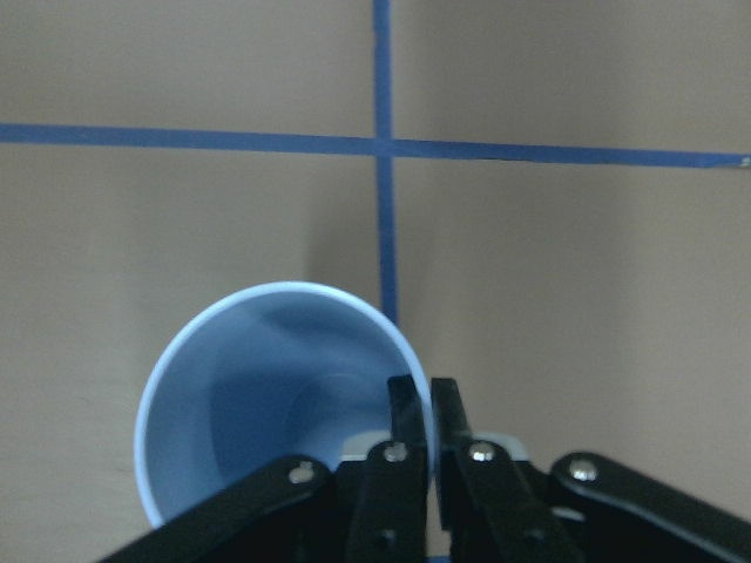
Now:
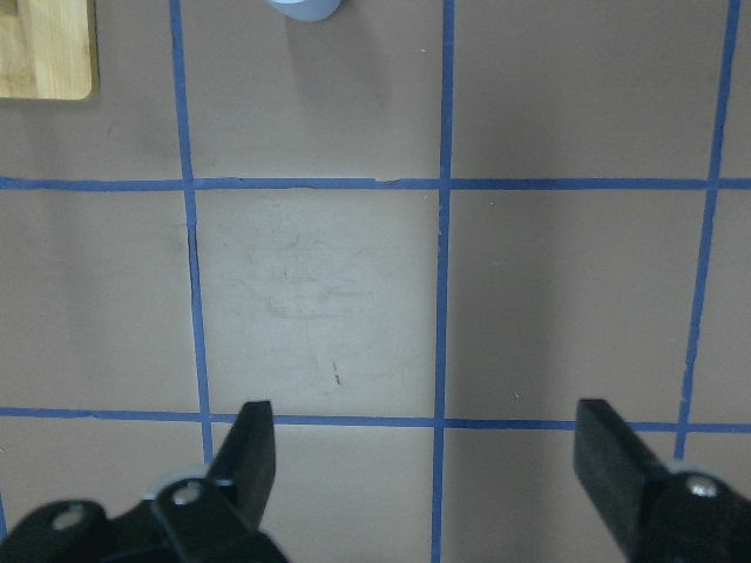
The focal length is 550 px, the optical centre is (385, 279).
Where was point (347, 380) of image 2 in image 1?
out of view
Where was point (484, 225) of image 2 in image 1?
out of view
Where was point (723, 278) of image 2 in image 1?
out of view
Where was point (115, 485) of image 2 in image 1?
out of view
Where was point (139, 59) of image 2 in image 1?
out of view
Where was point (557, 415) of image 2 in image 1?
out of view
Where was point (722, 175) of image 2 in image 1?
out of view
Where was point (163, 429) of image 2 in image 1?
out of view
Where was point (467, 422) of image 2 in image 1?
out of view
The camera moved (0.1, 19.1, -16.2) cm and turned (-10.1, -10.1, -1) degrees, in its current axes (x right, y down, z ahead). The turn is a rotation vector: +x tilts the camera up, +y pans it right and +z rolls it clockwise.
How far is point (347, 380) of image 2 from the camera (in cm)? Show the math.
Same point in image 1: out of view, so can't triangulate
Depth: about 54.4 cm
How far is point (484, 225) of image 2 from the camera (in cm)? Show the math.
Same point in image 1: out of view, so can't triangulate
Depth: about 50.5 cm
